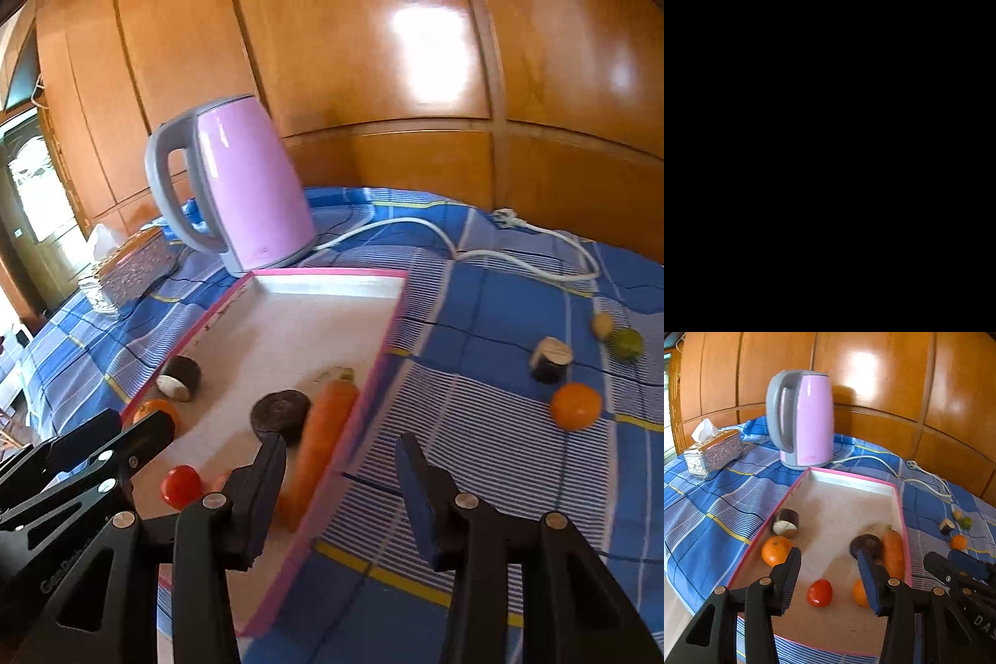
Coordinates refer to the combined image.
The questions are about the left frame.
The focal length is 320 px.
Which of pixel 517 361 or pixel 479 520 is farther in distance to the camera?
pixel 517 361

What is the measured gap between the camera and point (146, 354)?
1.109ft

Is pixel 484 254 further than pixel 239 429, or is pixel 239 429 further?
pixel 484 254

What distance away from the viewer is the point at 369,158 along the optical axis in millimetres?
453

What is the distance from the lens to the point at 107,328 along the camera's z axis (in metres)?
0.45

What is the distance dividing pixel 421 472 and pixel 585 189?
47.0 cm

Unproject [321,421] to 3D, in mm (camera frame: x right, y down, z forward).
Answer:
(-6, 51, 177)

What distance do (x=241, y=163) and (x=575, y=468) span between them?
16.75 inches

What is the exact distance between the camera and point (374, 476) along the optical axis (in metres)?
0.17

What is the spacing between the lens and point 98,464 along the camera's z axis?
0.09 meters

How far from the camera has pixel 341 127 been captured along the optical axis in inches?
17.20

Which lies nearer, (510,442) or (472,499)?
(472,499)

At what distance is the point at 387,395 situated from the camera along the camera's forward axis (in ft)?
0.71

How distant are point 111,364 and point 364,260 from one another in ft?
1.13

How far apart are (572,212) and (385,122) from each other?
1.026 ft

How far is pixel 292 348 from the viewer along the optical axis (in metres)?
0.28

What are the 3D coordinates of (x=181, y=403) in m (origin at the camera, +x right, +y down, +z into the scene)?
(-0.134, 0.061, 0.250)
